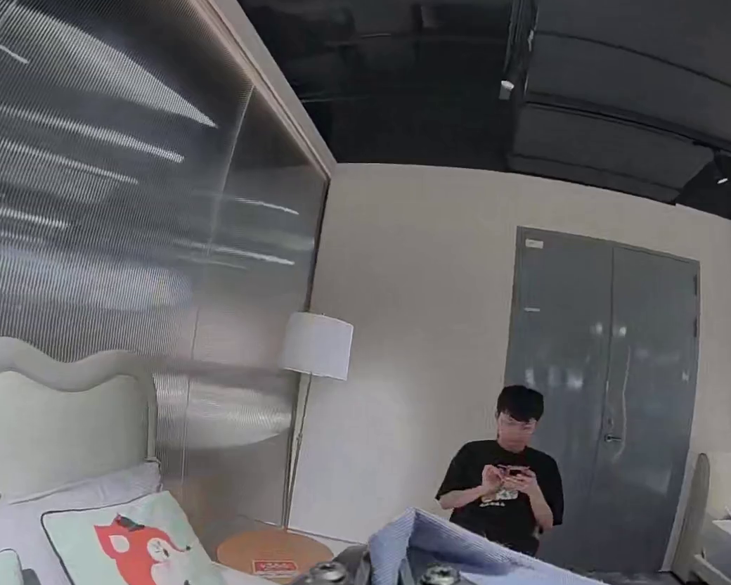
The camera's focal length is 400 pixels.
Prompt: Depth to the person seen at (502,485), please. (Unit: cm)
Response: 131.6cm

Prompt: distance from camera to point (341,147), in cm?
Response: 314.5cm

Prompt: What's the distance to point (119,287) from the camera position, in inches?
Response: 45.9in

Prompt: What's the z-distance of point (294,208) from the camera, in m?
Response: 2.530m

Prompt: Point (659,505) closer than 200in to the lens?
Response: Yes

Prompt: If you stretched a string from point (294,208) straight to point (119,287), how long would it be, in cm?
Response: 149.2cm

